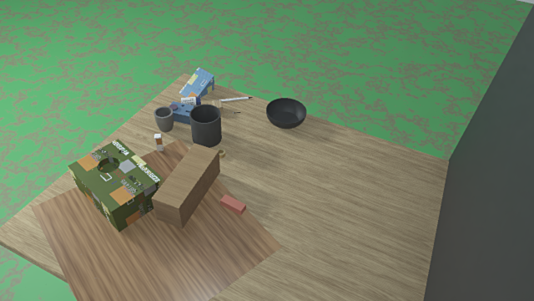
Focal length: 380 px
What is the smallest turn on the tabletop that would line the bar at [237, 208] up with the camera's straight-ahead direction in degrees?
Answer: 63
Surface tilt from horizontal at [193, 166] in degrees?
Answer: 0
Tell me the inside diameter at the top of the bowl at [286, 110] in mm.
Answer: 124
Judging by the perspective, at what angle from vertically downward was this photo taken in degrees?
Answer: 46
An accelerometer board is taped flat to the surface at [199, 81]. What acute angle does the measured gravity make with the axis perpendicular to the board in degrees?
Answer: 31
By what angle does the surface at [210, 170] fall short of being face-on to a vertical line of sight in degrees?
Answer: 89
